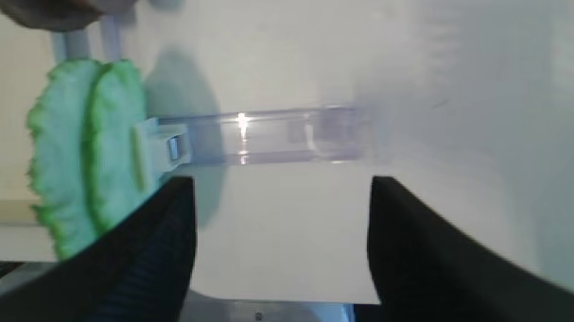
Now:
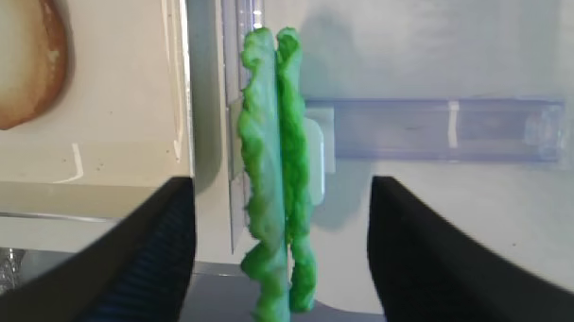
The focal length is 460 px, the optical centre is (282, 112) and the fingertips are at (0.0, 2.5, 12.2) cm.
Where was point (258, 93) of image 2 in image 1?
[53, 96]
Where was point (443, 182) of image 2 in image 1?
[280, 180]
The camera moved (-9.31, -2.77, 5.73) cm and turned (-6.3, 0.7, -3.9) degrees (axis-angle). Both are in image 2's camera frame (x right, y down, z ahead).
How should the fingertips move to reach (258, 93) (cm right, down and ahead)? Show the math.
In image 1: (53, 96)
Lens distortion: small
Corrected for the turn = (53, 96) rotated by (6.3, -0.7, 3.9) degrees = (47, 29)
Disparity in x = 47 − 258 = -211 px
Pixels from centre = 47 − 282 = -235 px
Depth = (focal length × move right − pixels from centre × move ahead) ÷ disparity = (460 × (-9.31) − (-235) × 5.73) ÷ (-211) = (-4282.6 − (-1346.55)) ÷ (-211) = -2936.05 ÷ (-211) = 13.9 cm
Right of the camera = (x − centre x) × depth ÷ focal length = (258 − 282) × 13.9 ÷ 460 = -0.7 cm
Down from the camera = (y − centre y) × depth ÷ focal length = (93 − 112) × 13.9 ÷ 460 = -0.6 cm
From the fingertips = (right, down, depth) − fingertips = (-0.7, -0.6, 13.9) − (0.0, 2.5, 12.2) = (-0.7, -3.1, 1.7) cm
Between the fingers? no
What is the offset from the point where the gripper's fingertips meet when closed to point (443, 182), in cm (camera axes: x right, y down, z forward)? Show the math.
In image 1: (280, 180)
Lens distortion: small
Corrected for the turn = (280, 180) rotated by (6.3, -0.7, 3.9) degrees = (272, 129)
Disparity in x = 272 − 443 = -171 px
Pixels from centre = 272 − 282 = -10 px
Depth = (focal length × move right − pixels from centre × move ahead) ÷ disparity = (460 × (-9.31) − (-10) × 5.73) ÷ (-171) = (-4282.6 − (-57.3)) ÷ (-171) = -4225.3 ÷ (-171) = 24.7 cm
Right of the camera = (x − centre x) × depth ÷ focal length = (443 − 282) × 24.7 ÷ 460 = 8.6 cm
Down from the camera = (y − centre y) × depth ÷ focal length = (182 − 112) × 24.7 ÷ 460 = 3.8 cm
From the fingertips = (right, down, depth) − fingertips = (8.6, 3.8, 24.7) − (0.0, 2.5, 12.2) = (8.6, 1.3, 12.5) cm
Between the fingers? no
